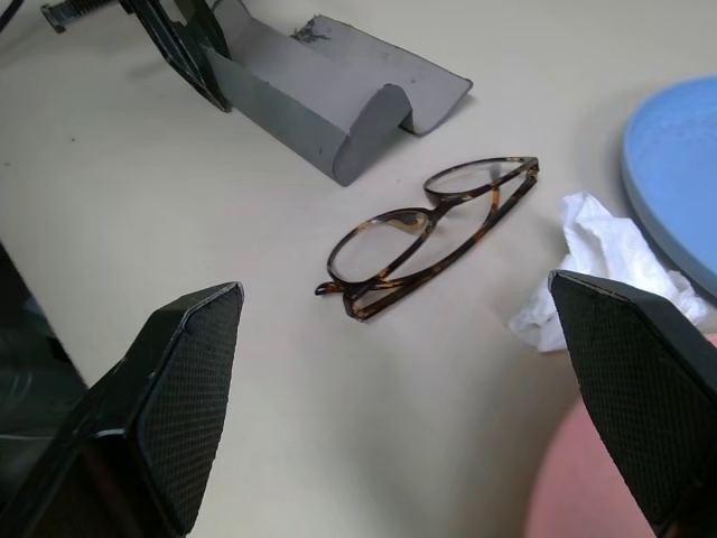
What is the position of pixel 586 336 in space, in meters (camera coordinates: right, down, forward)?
(0.046, 0.014, 0.087)

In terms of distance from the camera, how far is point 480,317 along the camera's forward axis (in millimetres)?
192

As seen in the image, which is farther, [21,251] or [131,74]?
[131,74]

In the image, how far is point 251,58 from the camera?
0.277 m

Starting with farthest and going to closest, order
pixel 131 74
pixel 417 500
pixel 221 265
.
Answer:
pixel 131 74 → pixel 221 265 → pixel 417 500

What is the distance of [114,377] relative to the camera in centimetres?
6.1

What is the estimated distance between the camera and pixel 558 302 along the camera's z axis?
0.327ft

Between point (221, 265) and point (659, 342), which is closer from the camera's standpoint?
point (659, 342)

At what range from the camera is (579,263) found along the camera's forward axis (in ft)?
0.568

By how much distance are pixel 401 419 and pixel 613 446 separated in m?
0.097

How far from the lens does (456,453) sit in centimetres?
15.9

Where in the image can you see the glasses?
(431, 235)

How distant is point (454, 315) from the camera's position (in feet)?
0.634

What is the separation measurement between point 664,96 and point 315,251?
22.2cm

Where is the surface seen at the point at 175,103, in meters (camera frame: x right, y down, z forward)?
(-0.116, -0.105, 0.283)

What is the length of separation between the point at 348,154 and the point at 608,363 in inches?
7.04

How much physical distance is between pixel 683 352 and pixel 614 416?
20 mm

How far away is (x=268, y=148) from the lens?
0.260 metres
